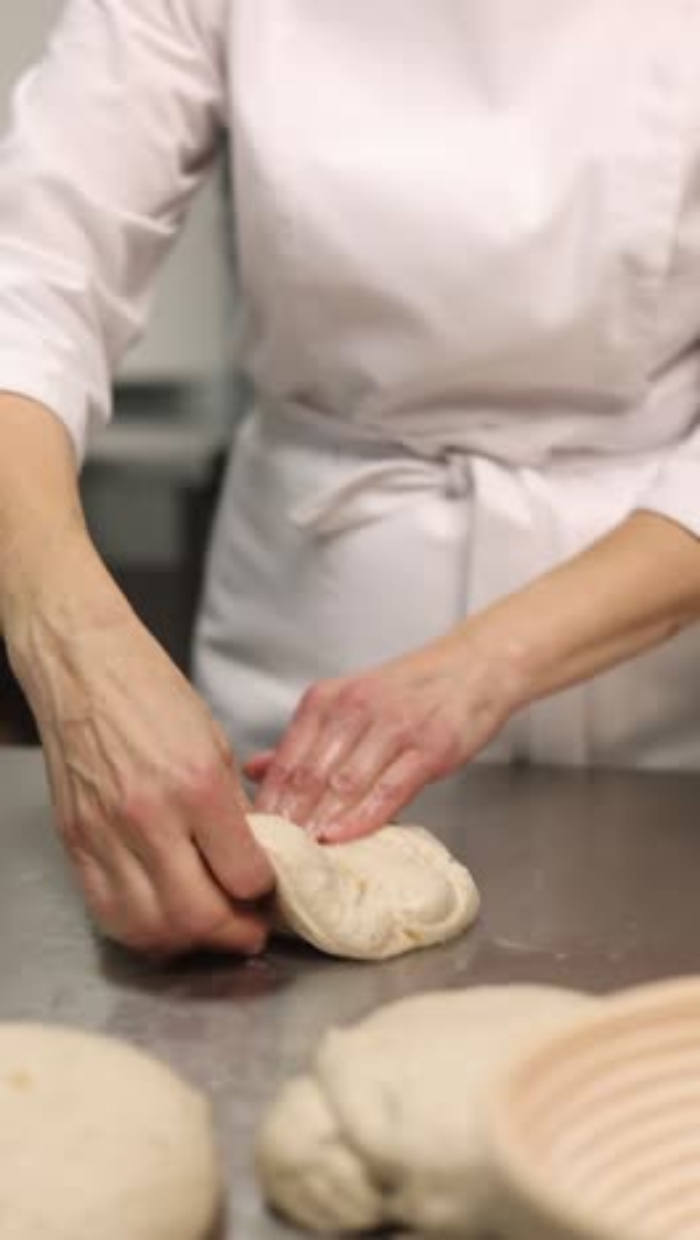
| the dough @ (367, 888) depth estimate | 190.4 centimetres |
